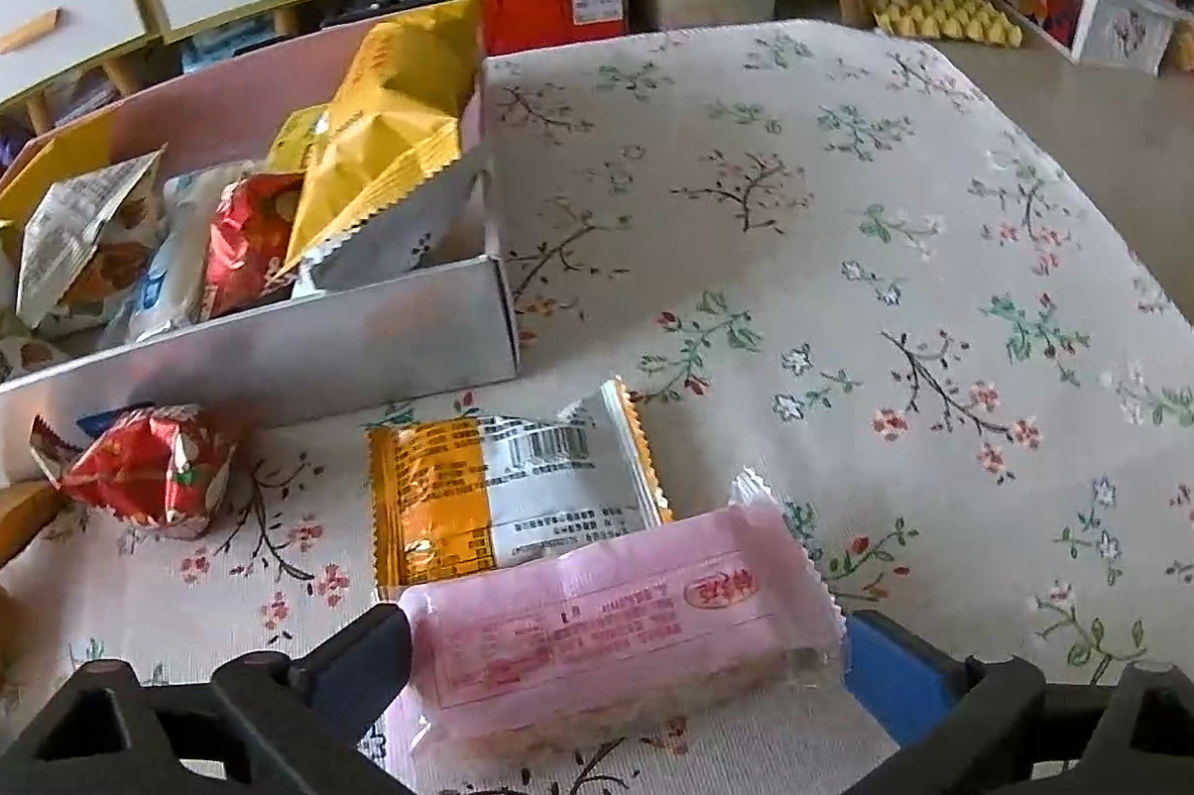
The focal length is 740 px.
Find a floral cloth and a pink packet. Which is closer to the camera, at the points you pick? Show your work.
Floral cloth: pixel (843, 284), depth ≈ 23.7 cm
Pink packet: pixel (601, 638), depth ≈ 14.1 cm
Compare the depths: 14.1 < 23.7
Closer to the camera: pink packet
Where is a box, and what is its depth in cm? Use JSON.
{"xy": [1103, 21], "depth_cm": 94.9}
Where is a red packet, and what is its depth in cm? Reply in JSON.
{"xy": [161, 468], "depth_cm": 16.2}
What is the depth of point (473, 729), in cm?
13.2
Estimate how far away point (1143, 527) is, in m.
0.179
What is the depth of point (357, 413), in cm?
20.7
